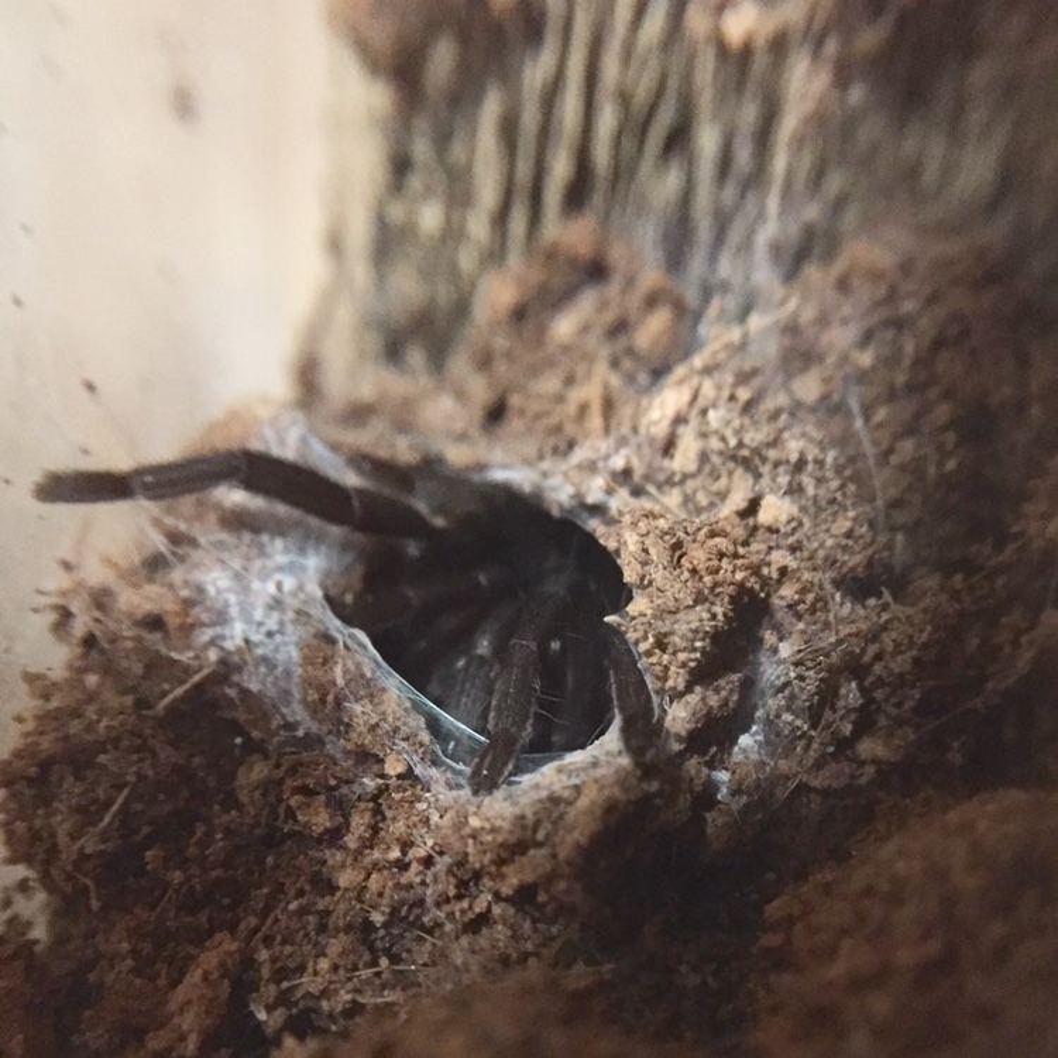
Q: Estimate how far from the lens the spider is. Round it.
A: approx. 16 centimetres
